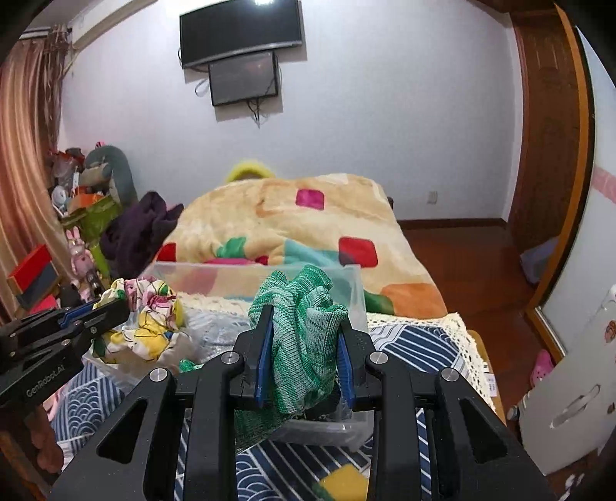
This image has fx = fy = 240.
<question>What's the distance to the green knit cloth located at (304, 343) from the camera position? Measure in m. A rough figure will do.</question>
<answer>0.10 metres.</answer>
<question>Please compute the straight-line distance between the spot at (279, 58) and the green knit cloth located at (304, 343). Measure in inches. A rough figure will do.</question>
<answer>58 inches.</answer>
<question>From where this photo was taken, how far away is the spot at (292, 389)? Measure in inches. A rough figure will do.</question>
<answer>4 inches.</answer>
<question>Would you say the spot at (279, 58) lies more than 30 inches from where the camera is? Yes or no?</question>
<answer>Yes.</answer>
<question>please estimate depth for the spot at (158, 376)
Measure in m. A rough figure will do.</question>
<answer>0.06 metres.</answer>
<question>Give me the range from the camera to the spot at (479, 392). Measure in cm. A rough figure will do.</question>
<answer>15 centimetres.</answer>
